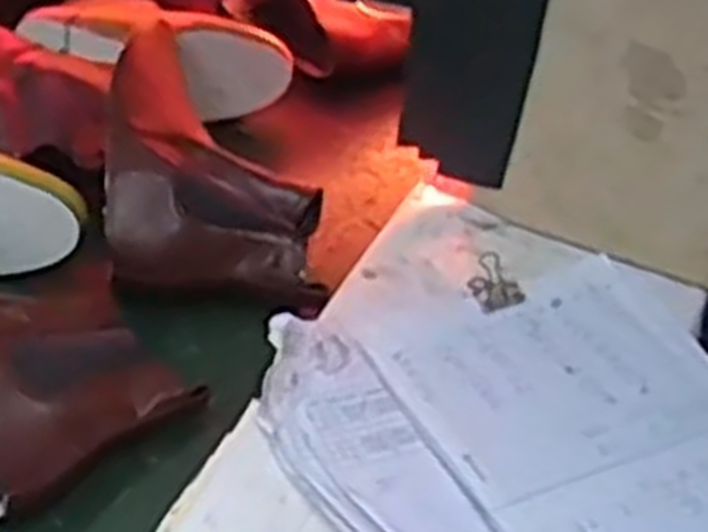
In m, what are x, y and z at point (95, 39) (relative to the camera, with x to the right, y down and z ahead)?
(-0.226, -0.198, 1.029)

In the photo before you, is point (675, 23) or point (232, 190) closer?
point (675, 23)

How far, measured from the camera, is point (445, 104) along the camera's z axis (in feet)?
2.910

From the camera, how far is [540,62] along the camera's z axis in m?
0.841

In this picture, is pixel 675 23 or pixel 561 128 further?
pixel 561 128

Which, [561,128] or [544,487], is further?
[561,128]

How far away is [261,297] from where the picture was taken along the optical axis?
0.844 metres

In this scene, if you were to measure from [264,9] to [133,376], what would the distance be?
0.498 metres

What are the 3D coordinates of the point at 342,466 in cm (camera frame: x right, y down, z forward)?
(-0.7, 11.9, 72.0)

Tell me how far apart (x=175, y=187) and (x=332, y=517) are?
27.9 cm

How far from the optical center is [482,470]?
729mm

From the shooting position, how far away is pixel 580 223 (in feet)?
2.973

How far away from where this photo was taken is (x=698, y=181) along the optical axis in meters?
0.838

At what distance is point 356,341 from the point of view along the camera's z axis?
2.611ft

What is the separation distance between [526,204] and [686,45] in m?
0.184

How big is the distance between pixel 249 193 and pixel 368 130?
0.699 feet

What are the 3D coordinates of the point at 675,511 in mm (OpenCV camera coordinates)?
(186, 142, 723)

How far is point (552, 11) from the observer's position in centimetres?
81.2

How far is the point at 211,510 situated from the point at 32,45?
528 mm

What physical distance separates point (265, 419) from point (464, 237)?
249mm

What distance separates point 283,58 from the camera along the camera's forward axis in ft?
3.337
